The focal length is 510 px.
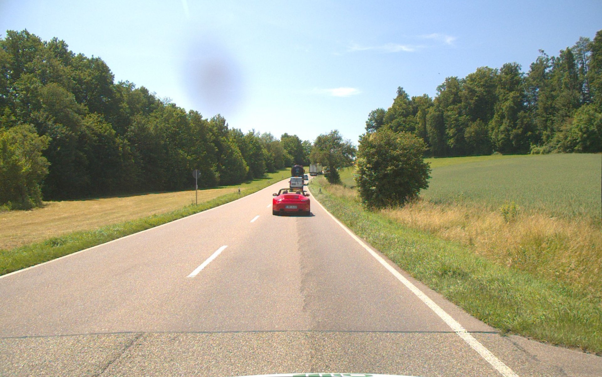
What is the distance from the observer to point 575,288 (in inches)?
385

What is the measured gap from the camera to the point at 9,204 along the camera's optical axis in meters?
41.2

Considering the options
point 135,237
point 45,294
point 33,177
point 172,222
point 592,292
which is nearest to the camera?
point 45,294

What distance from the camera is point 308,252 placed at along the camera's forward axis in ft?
38.3

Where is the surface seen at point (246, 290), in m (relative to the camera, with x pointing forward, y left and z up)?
(7.40, 0.87, -1.46)

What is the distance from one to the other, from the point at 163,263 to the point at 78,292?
2.72 metres

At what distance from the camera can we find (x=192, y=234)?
16.0 m

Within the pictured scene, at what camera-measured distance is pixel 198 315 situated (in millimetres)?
6088

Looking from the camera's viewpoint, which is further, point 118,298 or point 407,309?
point 118,298

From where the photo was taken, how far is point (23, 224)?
28768 millimetres

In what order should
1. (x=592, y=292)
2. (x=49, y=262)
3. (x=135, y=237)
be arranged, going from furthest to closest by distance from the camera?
(x=135, y=237)
(x=49, y=262)
(x=592, y=292)

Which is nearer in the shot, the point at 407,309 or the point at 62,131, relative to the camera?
the point at 407,309

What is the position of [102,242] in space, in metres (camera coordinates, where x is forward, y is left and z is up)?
(14.18, 5.69, -1.51)

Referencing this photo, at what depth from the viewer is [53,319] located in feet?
19.7

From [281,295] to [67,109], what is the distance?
3187 inches

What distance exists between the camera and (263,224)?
63.5ft

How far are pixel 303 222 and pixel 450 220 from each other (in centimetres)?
626

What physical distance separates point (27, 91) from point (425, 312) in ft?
280

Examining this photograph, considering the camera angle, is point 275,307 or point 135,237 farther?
point 135,237

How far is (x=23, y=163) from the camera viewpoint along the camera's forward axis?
43606 mm

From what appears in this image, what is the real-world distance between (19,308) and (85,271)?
2777 millimetres

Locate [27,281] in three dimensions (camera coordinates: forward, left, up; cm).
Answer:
(869, 478, -156)

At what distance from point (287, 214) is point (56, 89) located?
67.9 m
